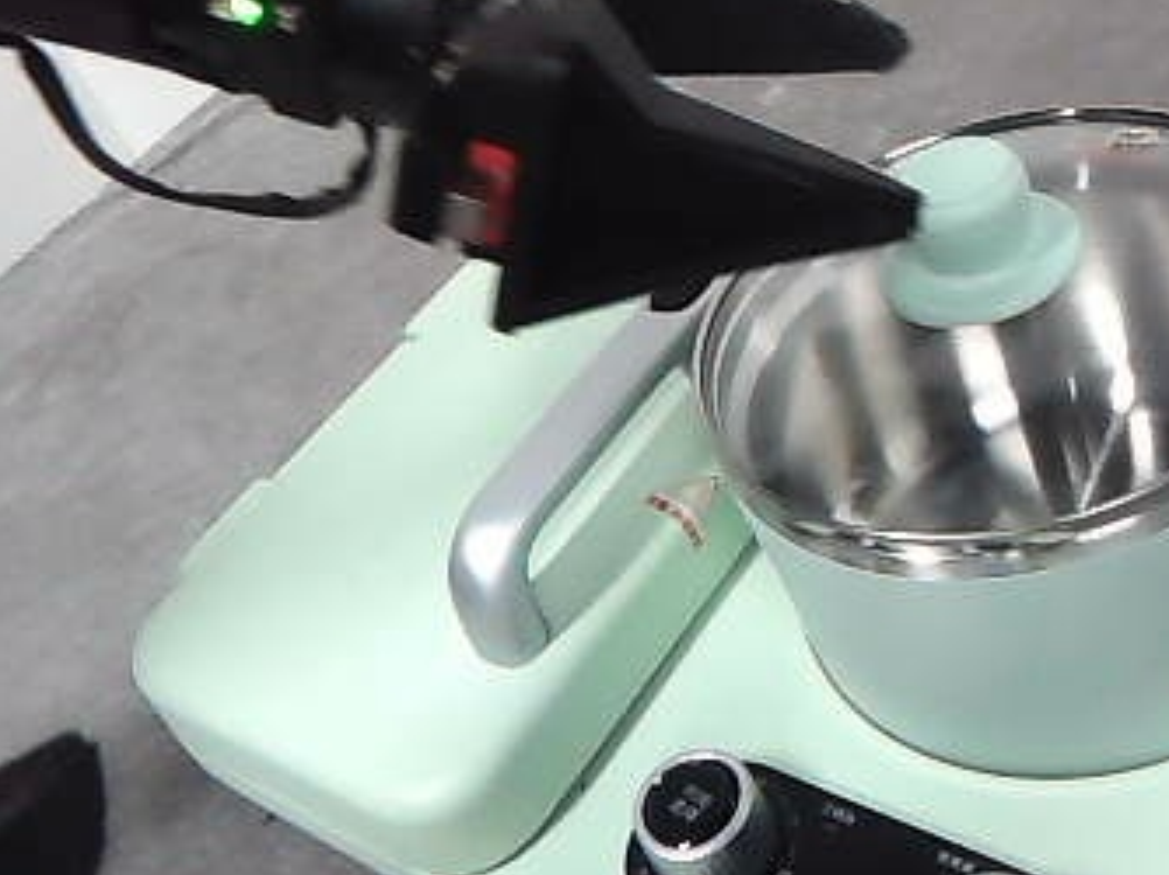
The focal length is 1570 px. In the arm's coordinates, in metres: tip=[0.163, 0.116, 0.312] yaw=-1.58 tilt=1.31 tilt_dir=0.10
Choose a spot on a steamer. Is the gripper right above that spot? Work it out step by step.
Steamer: at (1076, 621)
Going straight down, the gripper lands: below the picture
Gap right in the picture ≈ 0.024 m
Gap up in the picture ≈ 0.167 m
Picture right, in the arm's axes = (cos(yaw), sin(yaw)) = (cos(-1.58), sin(-1.58)) = (-0.009, -1.000)
Picture up, in the arm's axes = (-sin(yaw), cos(yaw)) = (1.000, -0.009)
Move = gap right × picture right + gap up × picture up = 0.024 × (-0.009, -1.000) + 0.167 × (1.000, -0.009) = (0.167, -0.026) m
New position = tip + move = (0.163, 0.116) + (0.167, -0.026) = (0.330, 0.090) m
Length of the move = √(0.167² + (-0.026)²) = 0.169 m
Lined up (within 0.02 m)? 0.169 ≥ 0.02, so no
